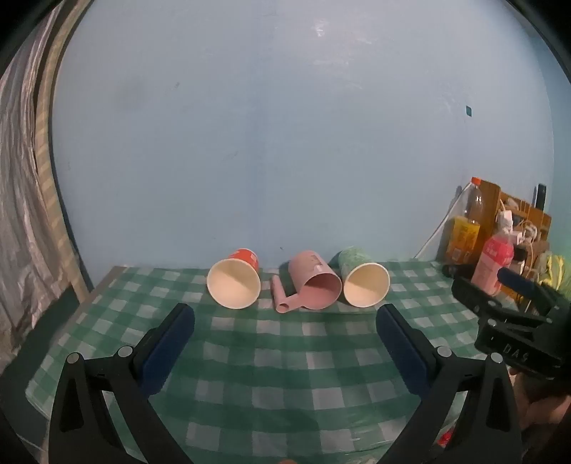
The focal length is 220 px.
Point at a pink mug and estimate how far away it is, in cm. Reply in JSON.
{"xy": [318, 286], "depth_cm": 39.4}
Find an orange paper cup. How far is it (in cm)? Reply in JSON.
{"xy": [232, 281], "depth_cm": 37.9}
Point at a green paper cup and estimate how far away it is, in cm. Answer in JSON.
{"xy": [365, 279], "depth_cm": 40.8}
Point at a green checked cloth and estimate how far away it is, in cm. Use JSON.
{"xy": [264, 386], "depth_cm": 21.9}
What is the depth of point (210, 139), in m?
0.365
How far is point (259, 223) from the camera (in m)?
0.445
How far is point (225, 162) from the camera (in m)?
0.388
